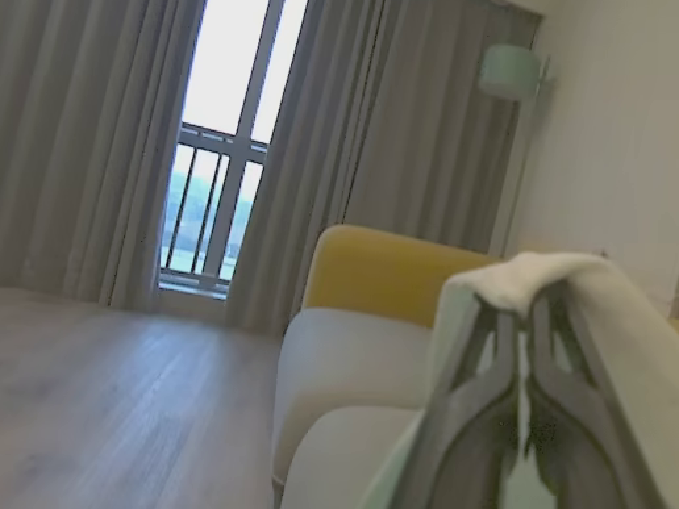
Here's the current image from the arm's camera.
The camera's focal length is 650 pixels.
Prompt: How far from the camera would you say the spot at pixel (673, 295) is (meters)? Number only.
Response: 1.616

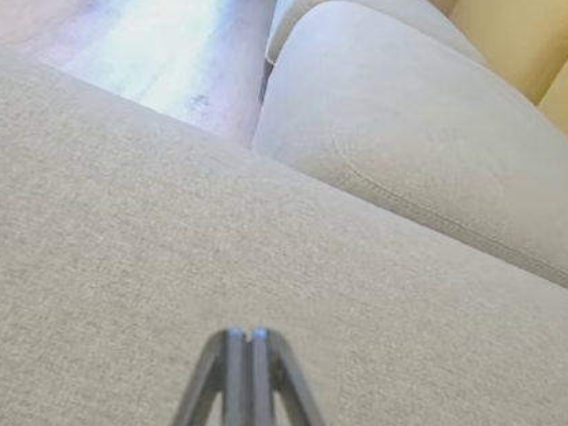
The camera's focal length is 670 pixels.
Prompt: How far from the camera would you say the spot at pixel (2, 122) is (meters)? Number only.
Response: 0.328

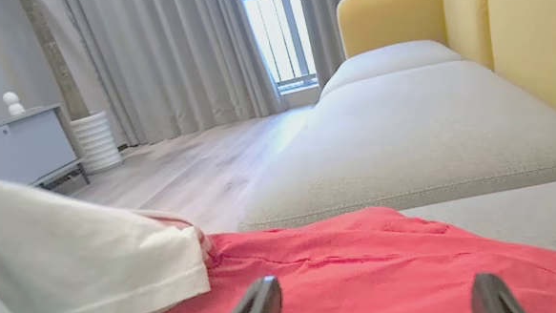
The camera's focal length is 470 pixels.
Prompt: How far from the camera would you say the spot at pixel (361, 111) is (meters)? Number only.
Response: 1.028

